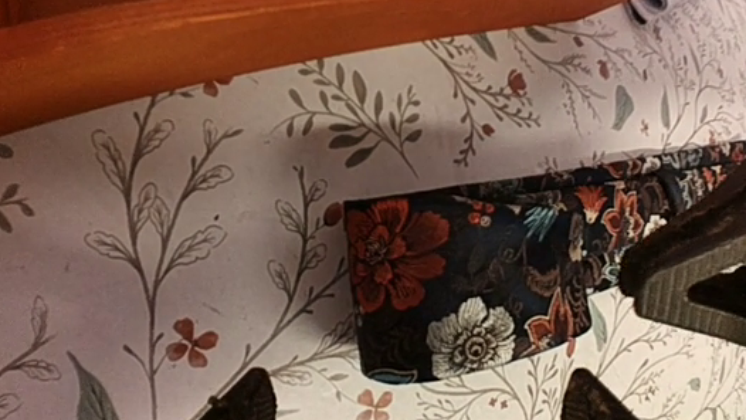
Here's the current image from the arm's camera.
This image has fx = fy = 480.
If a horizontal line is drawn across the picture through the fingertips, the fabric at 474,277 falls above it.
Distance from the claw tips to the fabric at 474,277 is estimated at 0.036 meters.
